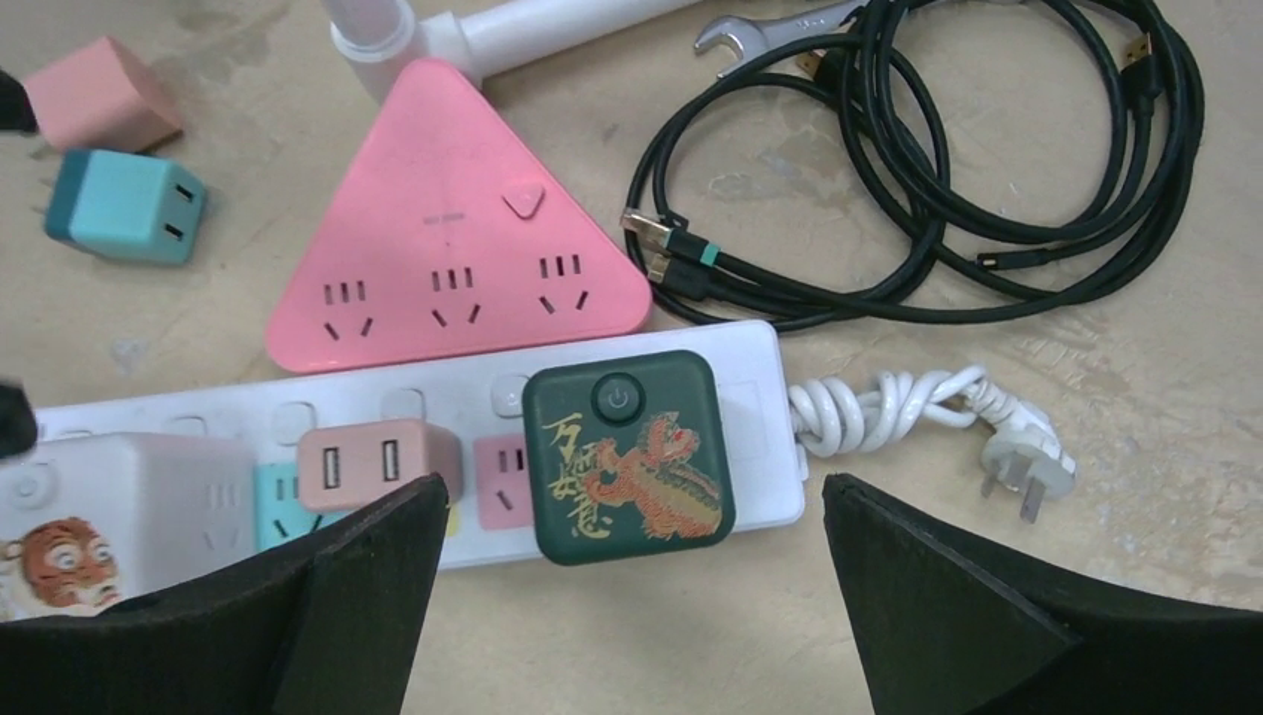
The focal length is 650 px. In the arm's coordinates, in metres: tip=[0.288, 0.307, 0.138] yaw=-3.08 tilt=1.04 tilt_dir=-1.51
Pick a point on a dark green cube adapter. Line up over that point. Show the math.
Dark green cube adapter: pixel (624, 428)
Going straight down, the gripper lands at: (638, 487)
Error right in the image ≈ -0.003 m
Error up in the image ≈ 0.016 m
Image right, in the arm's axes = (cos(yaw), sin(yaw)) = (cos(-3.08), sin(-3.08)) = (-0.998, -0.062)
Image up, in the arm's axes = (-sin(yaw), cos(yaw)) = (0.062, -0.998)
Move = error right × image right + error up × image up = -0.003 × (-0.998, -0.062) + 0.016 × (0.062, -0.998) = (0.004, -0.016) m
Target = tip + move = (0.288, 0.307) + (0.004, -0.016) = (0.292, 0.291) m
Length of the move = √(0.004² + (-0.016)²) = 0.016 m
Lined up already (within 0.02 m)? 0.016 < 0.02, so yes
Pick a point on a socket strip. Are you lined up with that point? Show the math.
Socket strip: pixel (462, 391)
Going straight down, the gripper lands at: (638, 487)
Error right in the image ≈ -0.067 m
Error up in the image ≈ 0.039 m
Image right, in the arm's axes = (cos(yaw), sin(yaw)) = (cos(-3.08), sin(-3.08)) = (-0.998, -0.062)
Image up, in the arm's axes = (-sin(yaw), cos(yaw)) = (0.062, -0.998)
Move = error right × image right + error up × image up = -0.067 × (-0.998, -0.062) + 0.039 × (0.062, -0.998) = (0.069, -0.035) m
Target = tip + move = (0.288, 0.307) + (0.069, -0.035) = (0.357, 0.272) m
Length of the move = √(0.069² + (-0.035)²) = 0.077 m
Lined up (within 0.02 m)? 0.077 ≥ 0.02, so no
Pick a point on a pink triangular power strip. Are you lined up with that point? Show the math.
Pink triangular power strip: pixel (462, 264)
Going straight down, the gripper lands at: (638, 487)
Error right in the image ≈ -0.068 m
Error up in the image ≈ 0.086 m
Image right, in the arm's axes = (cos(yaw), sin(yaw)) = (cos(-3.08), sin(-3.08)) = (-0.998, -0.062)
Image up, in the arm's axes = (-sin(yaw), cos(yaw)) = (0.062, -0.998)
Move = error right × image right + error up × image up = -0.068 × (-0.998, -0.062) + 0.086 × (0.062, -0.998) = (0.073, -0.082) m
Target = tip + move = (0.288, 0.307) + (0.073, -0.082) = (0.361, 0.225) m
Length of the move = √(0.073² + (-0.082)²) = 0.110 m
Lined up (within 0.02 m)? 0.110 ≥ 0.02, so no
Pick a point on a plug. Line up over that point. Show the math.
Plug: pixel (128, 200)
Going straight down, the gripper lands at: (638, 487)
Error right in the image ≈ -0.210 m
Error up in the image ≈ 0.119 m
Image right, in the arm's axes = (cos(yaw), sin(yaw)) = (cos(-3.08), sin(-3.08)) = (-0.998, -0.062)
Image up, in the arm's axes = (-sin(yaw), cos(yaw)) = (0.062, -0.998)
Move = error right × image right + error up × image up = -0.210 × (-0.998, -0.062) + 0.119 × (0.062, -0.998) = (0.217, -0.106) m
Target = tip + move = (0.288, 0.307) + (0.217, -0.106) = (0.505, 0.201) m
Length of the move = √(0.217² + (-0.106)²) = 0.242 m
Lined up already (within 0.02 m)? 0.242 ≥ 0.02, so no
